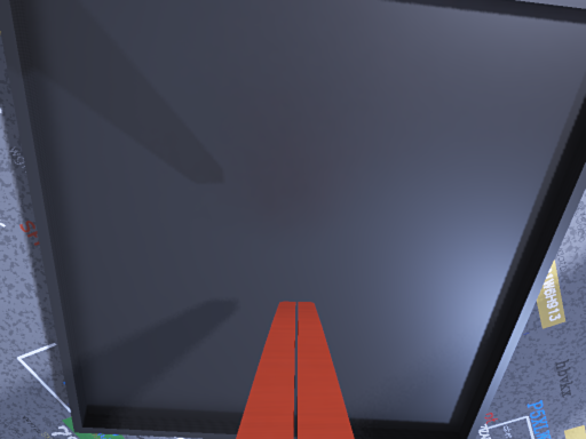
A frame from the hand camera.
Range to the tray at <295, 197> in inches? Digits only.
7.8
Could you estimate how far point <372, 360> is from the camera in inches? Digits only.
9.6
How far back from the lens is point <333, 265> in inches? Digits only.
8.5
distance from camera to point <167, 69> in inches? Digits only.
6.7
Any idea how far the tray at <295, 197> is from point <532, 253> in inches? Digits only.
4.9
